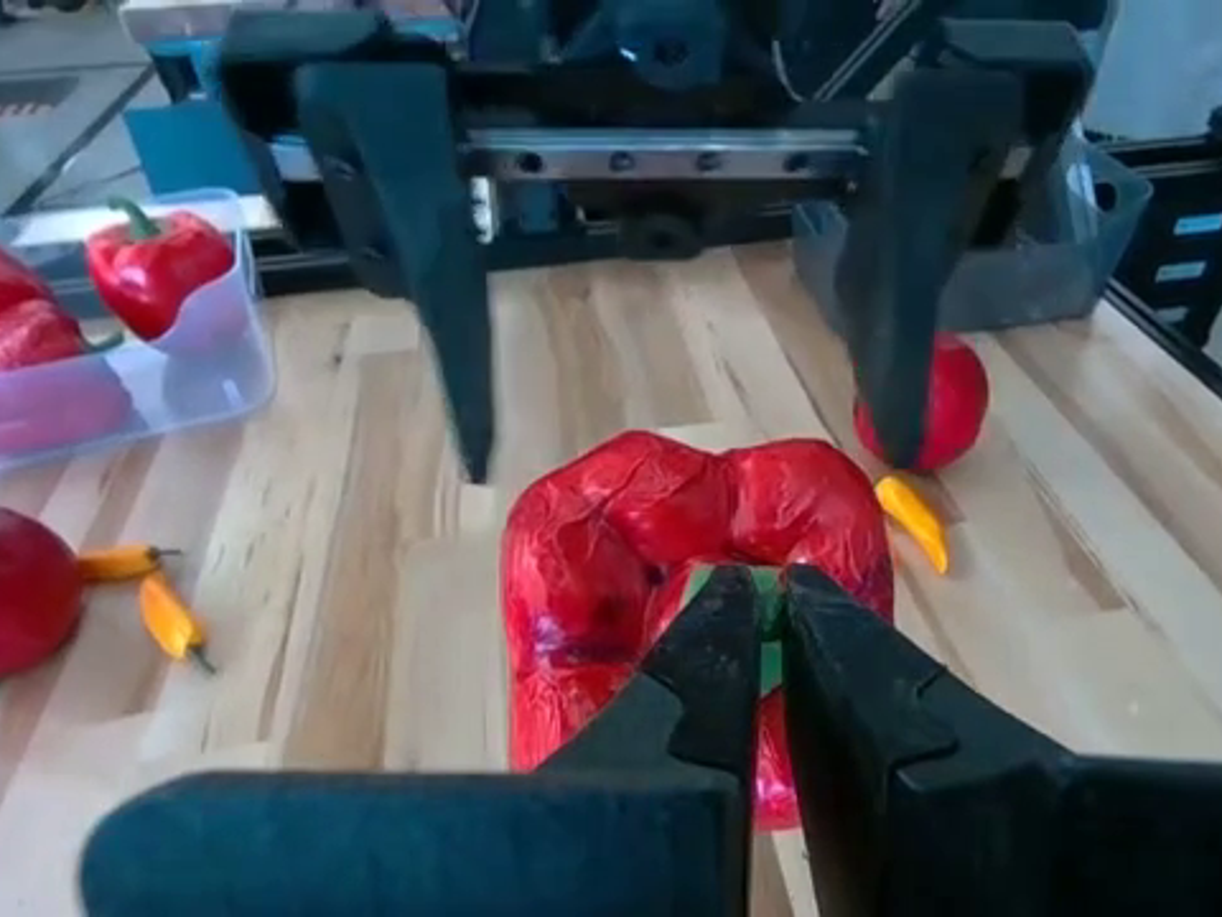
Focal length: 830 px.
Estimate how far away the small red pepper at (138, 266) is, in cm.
45.6
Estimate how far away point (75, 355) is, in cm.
42.1
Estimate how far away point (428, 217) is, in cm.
15.5
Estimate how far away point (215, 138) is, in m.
1.342
